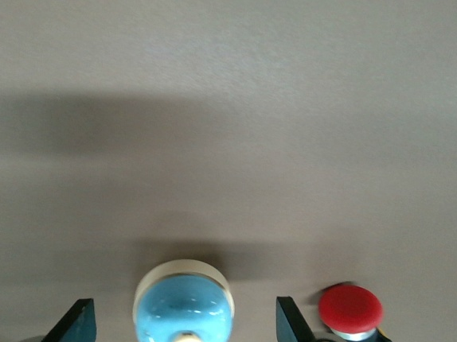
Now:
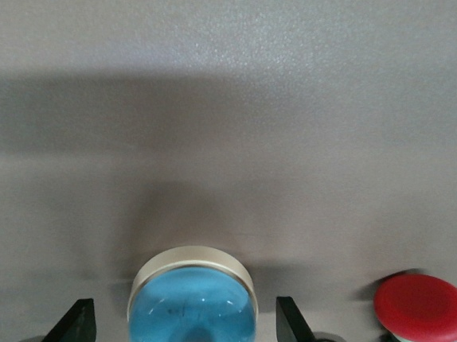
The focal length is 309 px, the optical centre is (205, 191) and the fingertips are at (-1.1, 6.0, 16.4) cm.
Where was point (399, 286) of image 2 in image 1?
[337, 294]
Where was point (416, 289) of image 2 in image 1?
[348, 296]
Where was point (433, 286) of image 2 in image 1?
[361, 294]
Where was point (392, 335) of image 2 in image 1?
[331, 330]
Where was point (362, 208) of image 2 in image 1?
[311, 235]
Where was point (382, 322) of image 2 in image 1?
[323, 320]
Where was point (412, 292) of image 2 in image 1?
[346, 298]
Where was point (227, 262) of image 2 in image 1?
[211, 272]
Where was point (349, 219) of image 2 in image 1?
[301, 243]
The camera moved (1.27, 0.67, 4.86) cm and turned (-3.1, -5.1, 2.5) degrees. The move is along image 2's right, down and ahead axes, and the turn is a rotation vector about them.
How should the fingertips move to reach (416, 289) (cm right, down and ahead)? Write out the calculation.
Same point in image 1: (348, 296)
Lens distortion: small
Corrected for the turn = (348, 296) rotated by (3.1, 5.1, -2.5) degrees = (384, 275)
Disparity in x = 384 - 416 = -32 px
Pixels from centre = 384 - 205 = 179 px
Depth = (focal length * move right - pixels from centre * move ahead) / disparity = (309 * 1.27 - 179 * 4.86) / (-32) = (392.43 - 869.94) / (-32) = -477.51 / (-32) = 14.9 cm
Right of the camera = (x - centre x) * depth / focal length = (416 - 205) * 14.9 / 309 = 10.2 cm
Down from the camera = (y - centre y) * depth / focal length = (289 - 191) * 14.9 / 309 = 4.7 cm
Offset = (right, down, depth) - fingertips = (10.2, 4.7, 14.9) - (-1.1, 6.0, 16.4) = (11.3, -1.3, -1.5) cm
Is that point where the fingertips would close? no
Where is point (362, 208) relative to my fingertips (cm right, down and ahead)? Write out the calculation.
Same point in image 1: (311, 235)
Lens distortion: small, but the parallax is too slight for a reliable depth
Depth by eye ~ 14.5 cm
Right of the camera = (x - centre x) * depth / focal length = (362 - 205) * 14.5 / 309 = 7.4 cm
Down from the camera = (y - centre y) * depth / focal length = (208 - 191) * 14.5 / 309 = 0.8 cm
Offset = (right, down, depth) - fingertips = (7.4, 0.8, 14.5) - (-1.1, 6.0, 16.4) = (8.5, -5.2, -1.9) cm
Is that point where the fingertips would close? no
